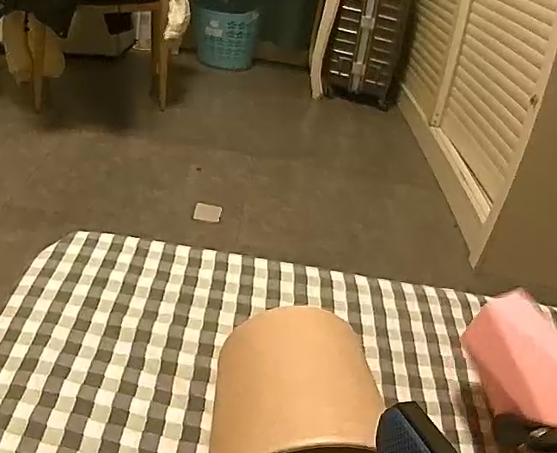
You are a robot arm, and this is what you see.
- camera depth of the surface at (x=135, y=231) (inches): 49
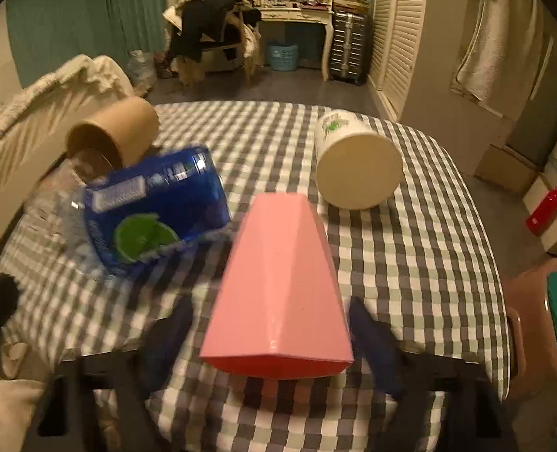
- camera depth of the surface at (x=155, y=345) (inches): 3
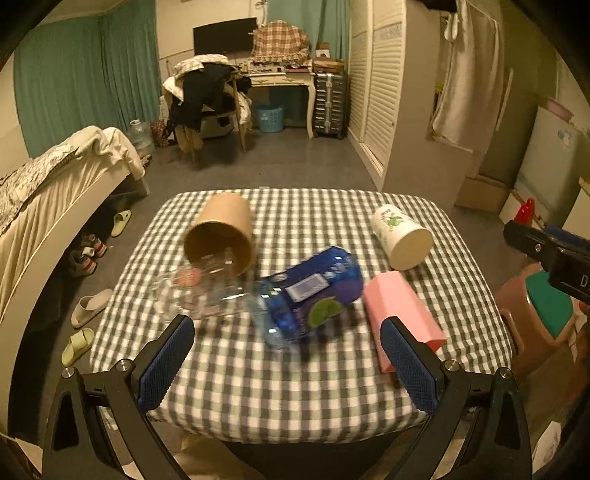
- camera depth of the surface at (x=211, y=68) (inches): 43
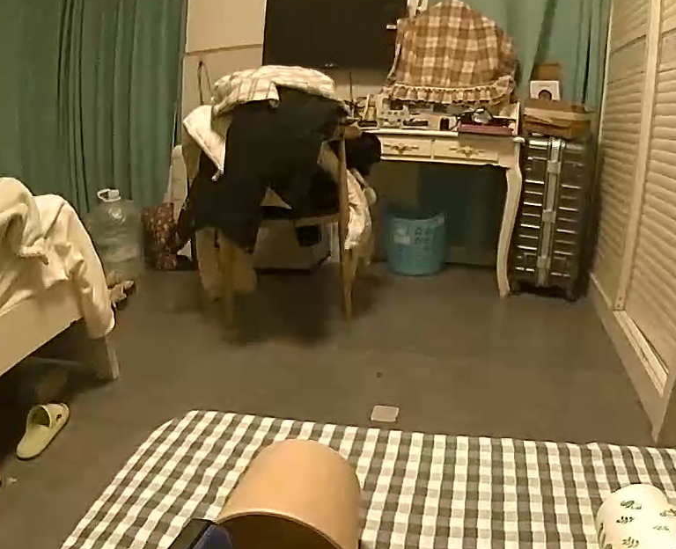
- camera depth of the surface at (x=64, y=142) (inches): 129
